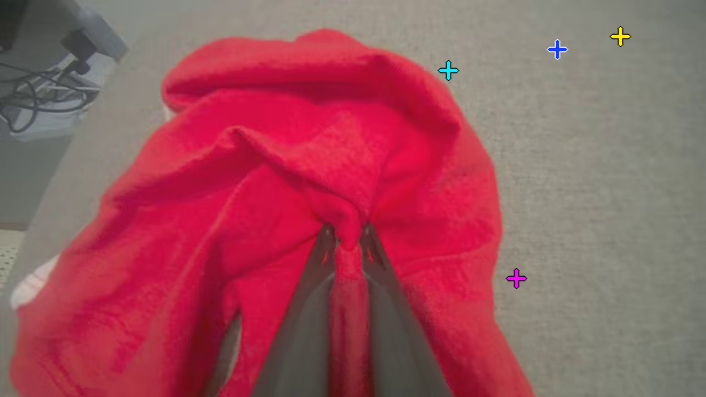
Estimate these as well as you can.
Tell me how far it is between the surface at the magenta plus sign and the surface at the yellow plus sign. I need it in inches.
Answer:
8.3
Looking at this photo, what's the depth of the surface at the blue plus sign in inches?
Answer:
6.9
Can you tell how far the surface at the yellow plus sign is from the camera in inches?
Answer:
7.2
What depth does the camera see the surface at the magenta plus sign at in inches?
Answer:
4.5
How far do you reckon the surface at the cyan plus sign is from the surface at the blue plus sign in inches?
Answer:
3.2
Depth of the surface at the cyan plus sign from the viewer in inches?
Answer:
6.7
